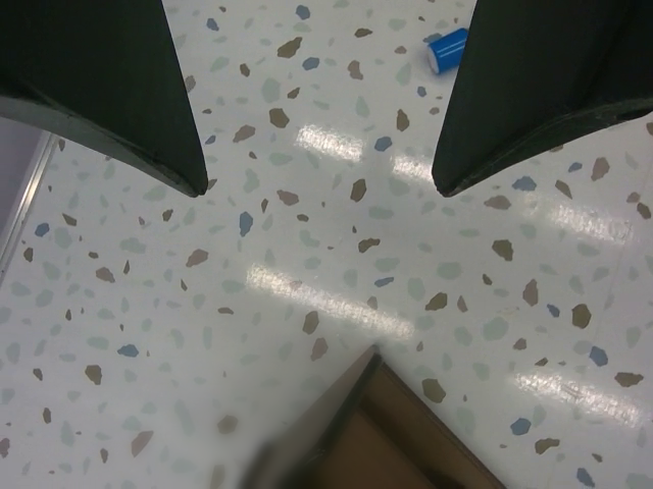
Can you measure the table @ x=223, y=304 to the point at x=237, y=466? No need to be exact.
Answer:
approximately 135 millimetres
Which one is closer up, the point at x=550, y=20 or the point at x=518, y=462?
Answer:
the point at x=550, y=20
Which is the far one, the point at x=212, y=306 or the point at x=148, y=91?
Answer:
the point at x=212, y=306
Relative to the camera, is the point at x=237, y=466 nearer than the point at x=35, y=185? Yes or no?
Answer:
yes
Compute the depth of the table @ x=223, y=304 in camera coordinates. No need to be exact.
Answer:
approximately 351 millimetres
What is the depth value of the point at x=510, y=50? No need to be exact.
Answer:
approximately 92 millimetres
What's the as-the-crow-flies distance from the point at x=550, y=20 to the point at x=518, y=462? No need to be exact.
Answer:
approximately 337 millimetres
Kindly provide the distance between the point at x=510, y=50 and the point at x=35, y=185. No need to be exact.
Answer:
approximately 440 millimetres
